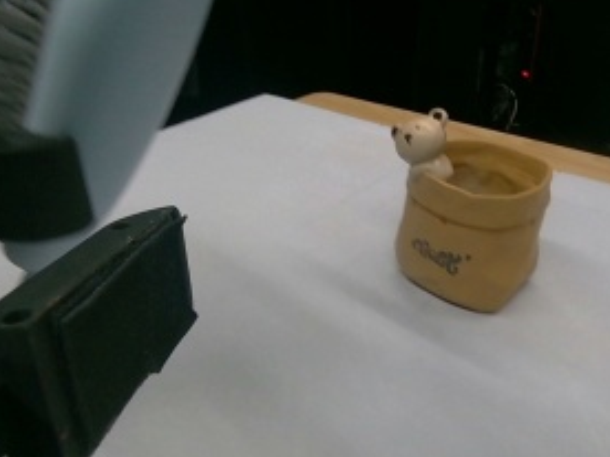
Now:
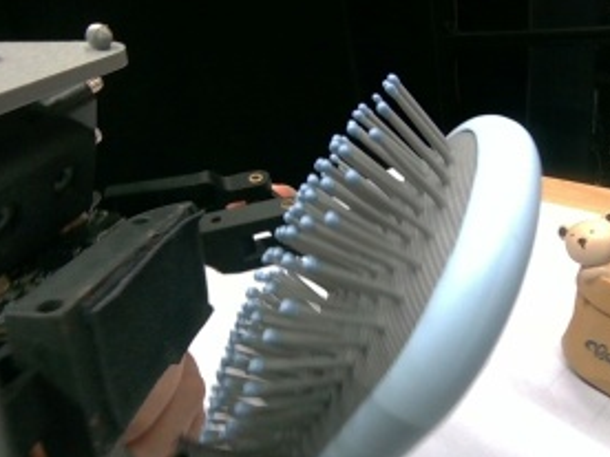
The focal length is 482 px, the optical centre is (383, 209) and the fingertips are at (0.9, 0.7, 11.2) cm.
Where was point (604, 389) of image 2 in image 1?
[427, 287]
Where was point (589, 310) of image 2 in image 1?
[415, 209]
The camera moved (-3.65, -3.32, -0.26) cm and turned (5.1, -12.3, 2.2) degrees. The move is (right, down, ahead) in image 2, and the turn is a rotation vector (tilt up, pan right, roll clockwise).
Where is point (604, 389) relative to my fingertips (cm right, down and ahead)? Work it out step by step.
In image 1: (427, 287)
Lens distortion: small
Corrected for the turn = (427, 287) rotated by (-5.1, 12.3, -2.2) degrees = (541, 333)
Parallax in x = 541 − 604 = -63 px
Pixels from centre = 541 − 383 = 158 px
Depth = (focal length × move right − pixels from centre × move ahead) / parallax = (482 × (-3.65) − 158 × (-0.26)) / (-63) = (-1759.3 − (-41.08)) / (-63) = -1718.22 / (-63) = 27.3 cm
Right of the camera = (x − centre x) × depth / focal length = (604 − 383) × 27.3 / 482 = 12.5 cm
Down from the camera = (y − centre y) × depth / focal length = (389 − 209) × 27.3 / 482 = 10.2 cm
Offset = (right, down, depth) − fingertips = (12.5, 10.2, 27.3) − (0.9, 0.7, 11.2) = (11.6, 9.5, 16.1) cm
Between the fingers? no
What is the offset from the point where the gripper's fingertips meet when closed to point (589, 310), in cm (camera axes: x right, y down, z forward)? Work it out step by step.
In image 1: (415, 209)
Lens distortion: small
Corrected for the turn = (415, 209) rotated by (-5.1, 12.3, -2.2) degrees = (523, 250)
Parallax in x = 523 − 589 = -66 px
Pixels from centre = 523 − 383 = 140 px
Depth = (focal length × move right − pixels from centre × move ahead) / parallax = (482 × (-3.65) − 140 × (-0.26)) / (-66) = (-1759.3 − (-36.4)) / (-66) = -1722.9 / (-66) = 26.1 cm
Right of the camera = (x − centre x) × depth / focal length = (589 − 383) × 26.1 / 482 = 11.2 cm
Down from the camera = (y − centre y) × depth / focal length = (310 − 209) × 26.1 / 482 = 5.5 cm
Offset = (right, down, depth) − fingertips = (11.2, 5.5, 26.1) − (0.9, 0.7, 11.2) = (10.3, 4.8, 14.9) cm
Between the fingers? no
